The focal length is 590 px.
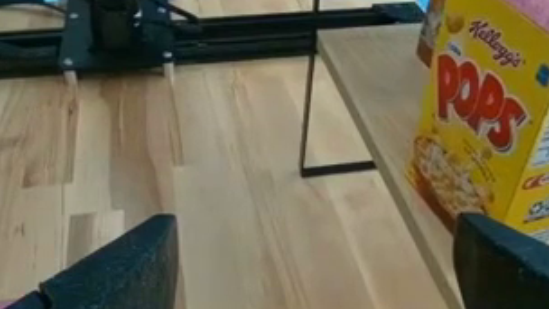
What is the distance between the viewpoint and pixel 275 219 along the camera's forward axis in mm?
499

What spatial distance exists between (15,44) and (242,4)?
291 millimetres

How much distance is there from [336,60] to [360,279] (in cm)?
16.8

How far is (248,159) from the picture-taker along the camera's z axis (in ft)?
1.820

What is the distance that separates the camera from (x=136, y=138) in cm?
57.3

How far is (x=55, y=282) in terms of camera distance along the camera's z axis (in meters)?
0.077

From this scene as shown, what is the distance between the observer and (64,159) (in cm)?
54.3

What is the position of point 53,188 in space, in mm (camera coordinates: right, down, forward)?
(-195, 30, 514)

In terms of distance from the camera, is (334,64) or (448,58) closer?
(448,58)

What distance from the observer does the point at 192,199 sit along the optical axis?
0.512 meters

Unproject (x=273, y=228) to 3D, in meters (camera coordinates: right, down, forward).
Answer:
(-0.001, 0.061, 0.490)

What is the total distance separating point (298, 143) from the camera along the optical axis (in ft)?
1.894

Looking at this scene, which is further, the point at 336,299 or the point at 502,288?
the point at 336,299

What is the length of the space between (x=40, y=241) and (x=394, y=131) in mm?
296

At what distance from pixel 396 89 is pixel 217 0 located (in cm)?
45.7

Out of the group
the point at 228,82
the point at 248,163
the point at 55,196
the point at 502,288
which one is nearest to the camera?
the point at 502,288

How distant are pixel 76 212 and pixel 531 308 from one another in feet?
1.515

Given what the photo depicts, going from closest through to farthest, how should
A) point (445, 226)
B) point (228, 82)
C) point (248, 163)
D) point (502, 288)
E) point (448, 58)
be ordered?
point (502, 288), point (448, 58), point (445, 226), point (248, 163), point (228, 82)

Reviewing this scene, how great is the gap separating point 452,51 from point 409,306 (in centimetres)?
23.8

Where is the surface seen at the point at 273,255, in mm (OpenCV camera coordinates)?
(-1, 80, 468)

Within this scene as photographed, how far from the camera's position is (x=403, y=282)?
1.487 ft

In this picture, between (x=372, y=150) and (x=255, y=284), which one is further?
(x=255, y=284)

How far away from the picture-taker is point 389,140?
34.8cm
